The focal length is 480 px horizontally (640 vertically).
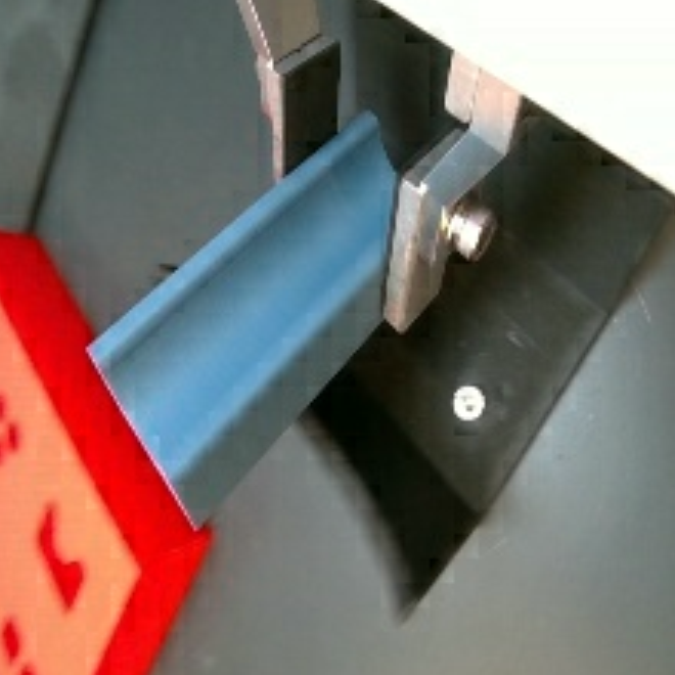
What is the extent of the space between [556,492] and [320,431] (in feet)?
0.288

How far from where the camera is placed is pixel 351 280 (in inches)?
5.35

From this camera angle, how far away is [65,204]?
328 mm

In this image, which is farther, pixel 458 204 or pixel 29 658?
pixel 29 658

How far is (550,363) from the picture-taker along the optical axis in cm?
16.9

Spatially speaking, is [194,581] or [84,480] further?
[194,581]

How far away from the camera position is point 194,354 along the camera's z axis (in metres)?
0.117

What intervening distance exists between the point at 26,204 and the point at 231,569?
0.826 ft

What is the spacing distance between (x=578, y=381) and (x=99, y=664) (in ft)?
0.779

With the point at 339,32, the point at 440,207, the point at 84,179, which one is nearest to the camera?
the point at 440,207

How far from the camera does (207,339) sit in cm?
11.9

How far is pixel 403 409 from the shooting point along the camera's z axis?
0.641 feet

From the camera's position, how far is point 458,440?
184mm

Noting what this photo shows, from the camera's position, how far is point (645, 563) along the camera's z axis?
16.1 centimetres

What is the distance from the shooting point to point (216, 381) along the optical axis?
116mm

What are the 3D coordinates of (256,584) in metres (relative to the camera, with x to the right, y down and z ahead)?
(-0.041, 0.094, 0.242)

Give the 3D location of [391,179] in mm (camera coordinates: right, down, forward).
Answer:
(18, -39, 161)

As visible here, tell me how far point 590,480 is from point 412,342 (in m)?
0.073

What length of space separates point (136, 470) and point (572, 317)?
217 mm

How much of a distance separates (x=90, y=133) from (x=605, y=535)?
1.097 feet

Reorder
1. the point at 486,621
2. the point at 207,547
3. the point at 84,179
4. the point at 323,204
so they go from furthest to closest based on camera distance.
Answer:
the point at 84,179 > the point at 207,547 > the point at 486,621 > the point at 323,204

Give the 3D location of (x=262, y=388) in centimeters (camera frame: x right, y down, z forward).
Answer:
(-1.9, 0.9, 12.0)
